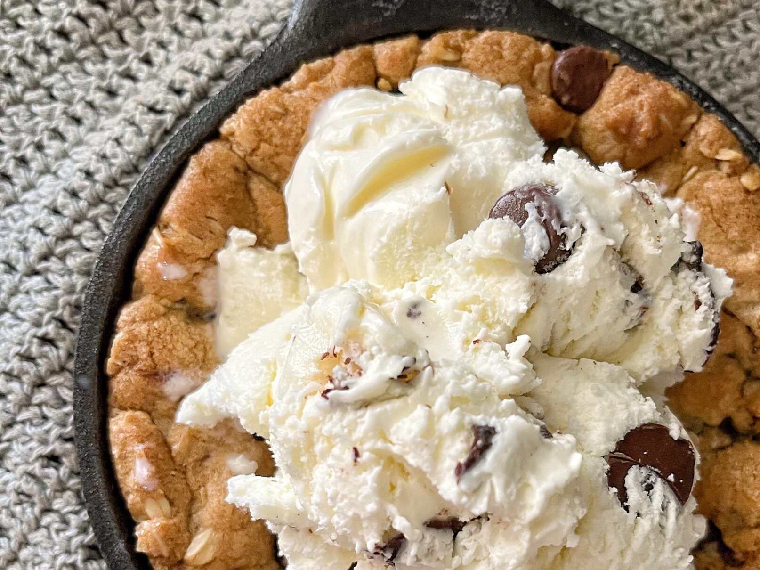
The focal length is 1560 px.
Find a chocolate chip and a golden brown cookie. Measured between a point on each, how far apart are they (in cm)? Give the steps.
Chocolate chip: at (653, 459), depth ~ 29.7 cm
Golden brown cookie: at (722, 405), depth ~ 32.8 cm
Difference in the image plane ~ 2.1 cm
Depth difference = 32.8 - 29.7 = 3.1 cm
Total distance = sqrt(difference in the image plane**2 + depth difference**2) = sqrt(2.1**2 + 3.1**2) = 3.7 cm
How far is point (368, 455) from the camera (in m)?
0.278
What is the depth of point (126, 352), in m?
0.324
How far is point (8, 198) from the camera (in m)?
0.382
